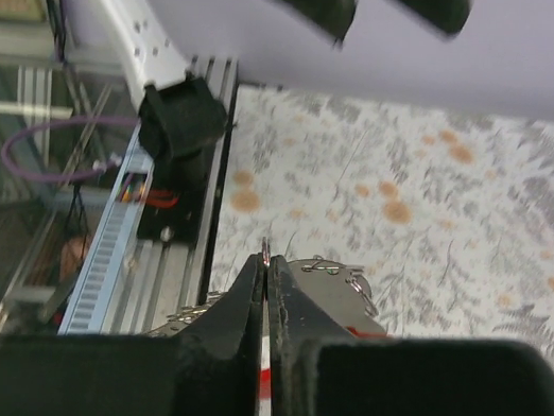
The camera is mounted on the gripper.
Q1. Depth to the surface at (283, 333), please.
A: 7.9 cm
B: 16.5 cm
C: 3.8 cm
A1. A

Q2. Estimate the camera's range to the surface at (98, 239).
A: 151.3 cm
B: 26.6 cm
C: 47.5 cm
D: 84.8 cm
A2. C

Q3. depth of the surface at (273, 203)
A: 23.1 cm
B: 35.4 cm
C: 54.3 cm
A3. C

Q4. Tell me how far into the scene the surface at (114, 191) sits, measured from the camera.
A: 25.4 cm
B: 52.5 cm
A4. B

Q5. Looking at this photo, what's the depth of the surface at (224, 257)?
A: 48.2 cm
B: 26.0 cm
C: 14.0 cm
A5. A

